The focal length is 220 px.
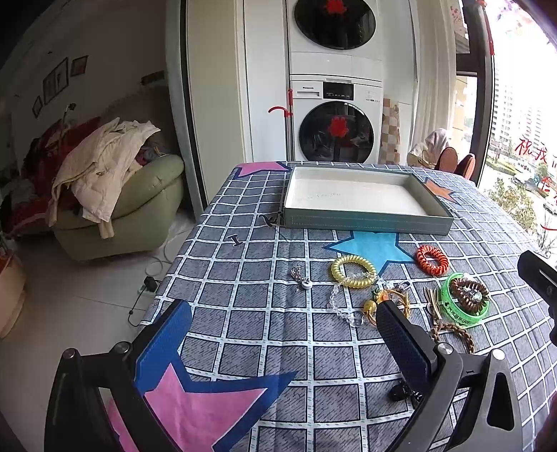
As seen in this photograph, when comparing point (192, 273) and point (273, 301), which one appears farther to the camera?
point (192, 273)

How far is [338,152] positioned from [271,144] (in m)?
0.445

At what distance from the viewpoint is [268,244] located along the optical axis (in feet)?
1.025

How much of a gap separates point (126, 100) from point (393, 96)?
2092mm

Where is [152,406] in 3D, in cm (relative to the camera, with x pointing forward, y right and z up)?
(12.0, -11.3, -15.6)

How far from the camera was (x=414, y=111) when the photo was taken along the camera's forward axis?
1274mm

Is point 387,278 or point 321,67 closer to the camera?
point 387,278

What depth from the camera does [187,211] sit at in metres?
1.472

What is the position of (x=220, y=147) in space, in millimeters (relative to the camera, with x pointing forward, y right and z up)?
(1100, -309, 422)

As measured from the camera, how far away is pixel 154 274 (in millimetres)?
1019

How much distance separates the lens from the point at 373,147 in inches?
52.27

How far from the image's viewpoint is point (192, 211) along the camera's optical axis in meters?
1.443

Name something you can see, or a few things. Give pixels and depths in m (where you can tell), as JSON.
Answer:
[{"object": "yellow spiral coil band", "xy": [353, 271]}, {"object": "clear bead chain", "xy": [333, 301]}, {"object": "small silver charm", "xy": [299, 278], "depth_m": 0.250}]

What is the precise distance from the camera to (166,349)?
0.074 m

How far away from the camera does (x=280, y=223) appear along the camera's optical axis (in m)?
0.351

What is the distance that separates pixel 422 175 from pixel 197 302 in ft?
2.110

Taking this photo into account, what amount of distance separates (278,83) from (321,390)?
56.67 inches

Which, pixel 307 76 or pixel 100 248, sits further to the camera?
pixel 307 76
